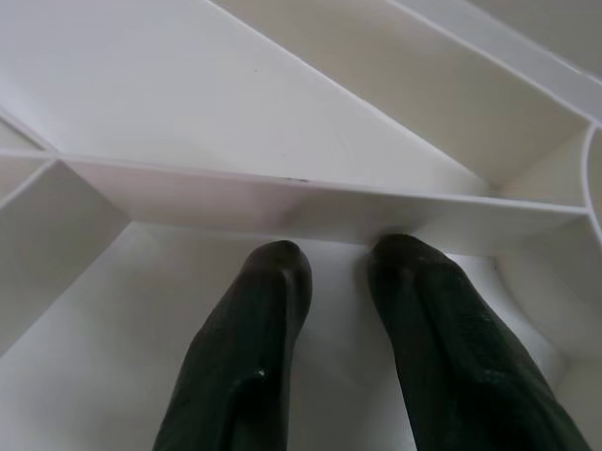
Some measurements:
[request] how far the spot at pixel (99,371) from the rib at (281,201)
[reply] 6.3 cm
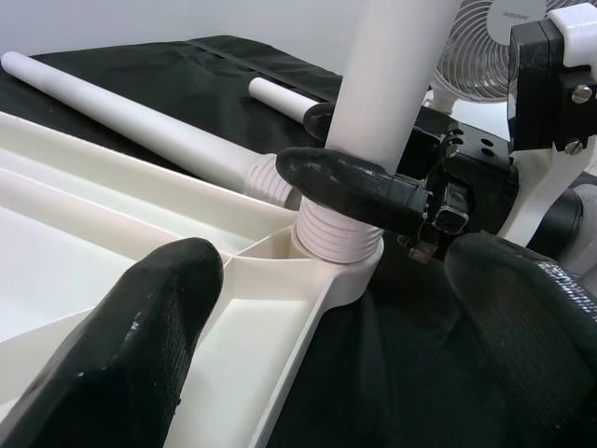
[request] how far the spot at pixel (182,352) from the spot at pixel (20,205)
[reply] 18.9 cm
